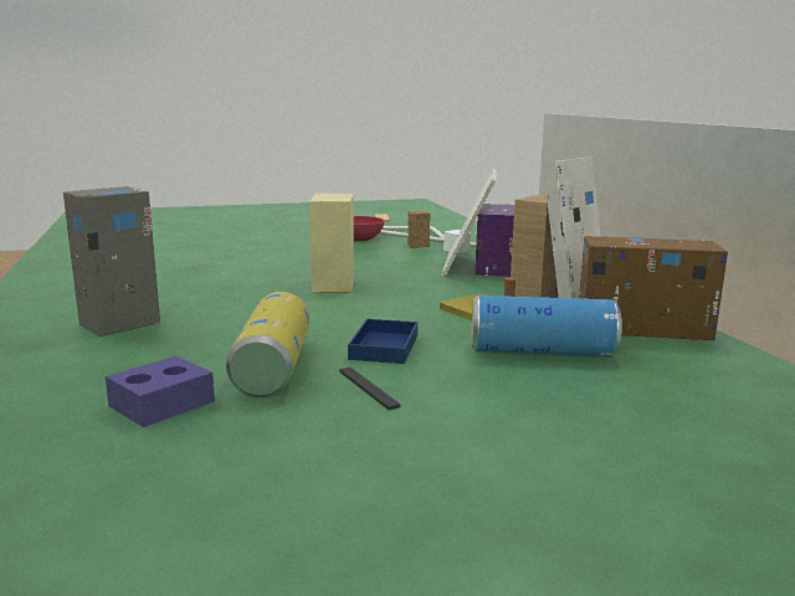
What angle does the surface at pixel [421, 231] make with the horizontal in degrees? 90
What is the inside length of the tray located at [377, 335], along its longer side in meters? 0.075
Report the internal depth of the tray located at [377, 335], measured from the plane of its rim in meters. 0.013
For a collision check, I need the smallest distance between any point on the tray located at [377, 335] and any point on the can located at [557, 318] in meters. 0.055
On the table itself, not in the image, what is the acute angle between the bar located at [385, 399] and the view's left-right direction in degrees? 60
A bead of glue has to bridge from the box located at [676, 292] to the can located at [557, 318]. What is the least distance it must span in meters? 0.031
